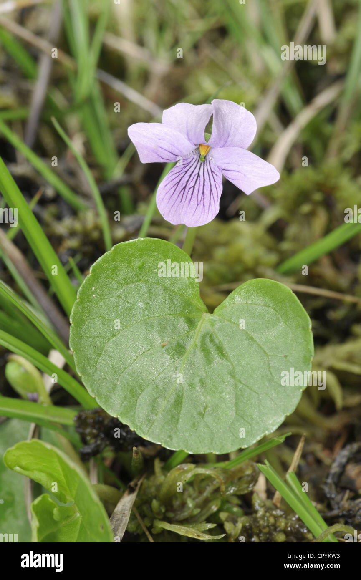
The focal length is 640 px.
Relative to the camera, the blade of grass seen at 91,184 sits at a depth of 4.2 in.
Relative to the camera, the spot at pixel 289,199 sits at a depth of 5.6 in.
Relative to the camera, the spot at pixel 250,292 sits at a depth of 3.5 in.
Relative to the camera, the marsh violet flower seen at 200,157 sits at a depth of 3.6 in.
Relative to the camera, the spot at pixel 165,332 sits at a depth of 3.5 in.
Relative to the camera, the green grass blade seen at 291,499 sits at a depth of 3.3 in.
